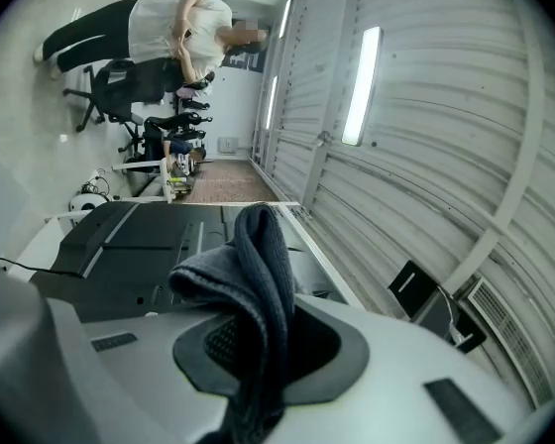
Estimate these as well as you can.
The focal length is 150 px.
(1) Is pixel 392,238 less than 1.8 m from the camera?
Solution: yes
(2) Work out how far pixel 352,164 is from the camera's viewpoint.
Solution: Estimated at 1.6 m.
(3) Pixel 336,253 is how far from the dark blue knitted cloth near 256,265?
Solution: Estimated: 1.8 m.
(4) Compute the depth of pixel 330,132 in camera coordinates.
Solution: Pixel 330,132 sits about 1.8 m away.
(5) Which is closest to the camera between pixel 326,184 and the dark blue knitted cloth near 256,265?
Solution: That would be the dark blue knitted cloth near 256,265.
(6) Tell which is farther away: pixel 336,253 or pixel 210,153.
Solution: Pixel 210,153.
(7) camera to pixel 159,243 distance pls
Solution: Depth: 0.3 m.
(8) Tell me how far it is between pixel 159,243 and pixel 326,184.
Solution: Approximately 2.1 m.
